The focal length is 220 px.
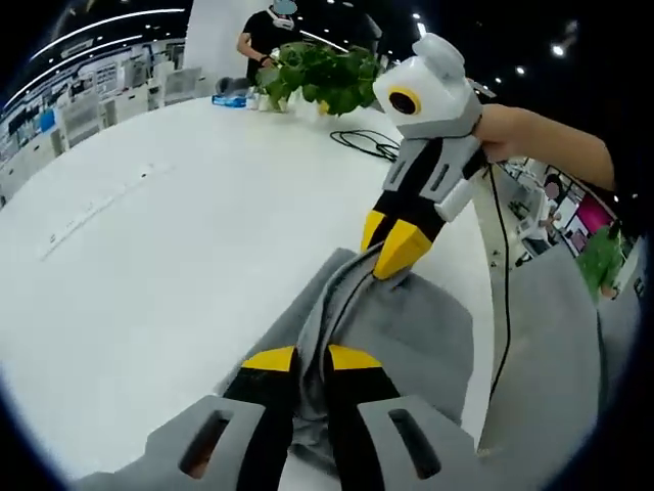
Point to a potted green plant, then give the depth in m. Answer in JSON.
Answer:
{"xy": [322, 77], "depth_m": 0.455}

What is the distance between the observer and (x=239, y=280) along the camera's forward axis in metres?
0.192

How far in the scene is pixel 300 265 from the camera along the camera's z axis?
22.2cm

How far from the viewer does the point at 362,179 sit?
1.309 ft

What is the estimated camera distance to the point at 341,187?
1.160 feet

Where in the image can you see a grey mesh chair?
[552,378]

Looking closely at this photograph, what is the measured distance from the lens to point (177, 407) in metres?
0.099

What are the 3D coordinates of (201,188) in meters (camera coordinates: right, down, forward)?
(-0.168, -0.085, 0.268)

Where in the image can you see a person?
[268, 31]

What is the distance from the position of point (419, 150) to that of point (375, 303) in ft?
0.455

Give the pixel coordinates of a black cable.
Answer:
[373,143]

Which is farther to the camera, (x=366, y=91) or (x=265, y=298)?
(x=366, y=91)

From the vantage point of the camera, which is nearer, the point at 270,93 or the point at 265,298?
the point at 265,298

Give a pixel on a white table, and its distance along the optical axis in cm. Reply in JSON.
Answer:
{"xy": [153, 256], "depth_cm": 17.8}

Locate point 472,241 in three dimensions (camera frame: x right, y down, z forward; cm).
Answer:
(31.7, -1.4, 36.7)

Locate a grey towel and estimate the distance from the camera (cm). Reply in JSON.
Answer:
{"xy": [409, 332], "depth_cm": 14.4}

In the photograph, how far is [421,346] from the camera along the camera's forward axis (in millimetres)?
137

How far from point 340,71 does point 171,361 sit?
0.674 m

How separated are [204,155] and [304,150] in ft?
0.674

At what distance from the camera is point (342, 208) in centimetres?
31.3

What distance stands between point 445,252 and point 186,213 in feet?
1.252

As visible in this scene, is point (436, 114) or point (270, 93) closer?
point (436, 114)

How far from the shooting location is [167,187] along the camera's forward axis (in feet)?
0.831
